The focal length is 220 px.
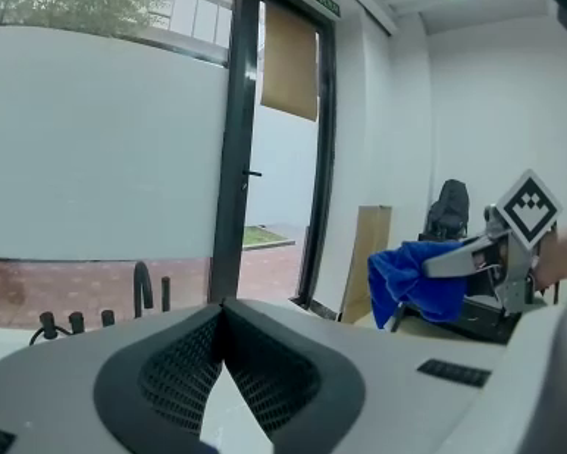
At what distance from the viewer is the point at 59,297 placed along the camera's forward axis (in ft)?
2.573

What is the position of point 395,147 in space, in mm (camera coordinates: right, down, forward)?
(1071, -696, 1992)

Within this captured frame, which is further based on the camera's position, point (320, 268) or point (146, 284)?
point (320, 268)

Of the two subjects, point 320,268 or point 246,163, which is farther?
point 320,268

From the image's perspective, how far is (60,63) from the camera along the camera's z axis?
491 mm

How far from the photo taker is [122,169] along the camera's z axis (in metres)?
0.831

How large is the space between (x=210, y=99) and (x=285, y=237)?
1.193 metres

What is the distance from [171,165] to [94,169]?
383mm

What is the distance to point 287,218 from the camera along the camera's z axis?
1.620 meters

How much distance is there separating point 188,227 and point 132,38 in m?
1.060

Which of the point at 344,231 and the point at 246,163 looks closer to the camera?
the point at 246,163

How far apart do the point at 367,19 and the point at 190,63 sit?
1.733 metres

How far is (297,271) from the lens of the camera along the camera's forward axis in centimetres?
208.9

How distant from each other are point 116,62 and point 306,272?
1950 millimetres

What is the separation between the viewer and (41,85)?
46.4 centimetres

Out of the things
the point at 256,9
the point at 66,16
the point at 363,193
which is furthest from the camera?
the point at 363,193

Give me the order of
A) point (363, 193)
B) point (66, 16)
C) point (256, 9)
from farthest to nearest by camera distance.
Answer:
point (363, 193) → point (256, 9) → point (66, 16)

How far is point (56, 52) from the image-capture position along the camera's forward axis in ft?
1.495

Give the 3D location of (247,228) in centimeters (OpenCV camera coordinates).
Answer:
(-24.9, 1.3, 155.8)

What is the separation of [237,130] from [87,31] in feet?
3.164

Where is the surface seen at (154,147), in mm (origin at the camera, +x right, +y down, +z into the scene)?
(-618, -388, 914)

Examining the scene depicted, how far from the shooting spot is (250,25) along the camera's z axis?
1.077 meters

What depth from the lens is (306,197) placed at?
5.628 ft
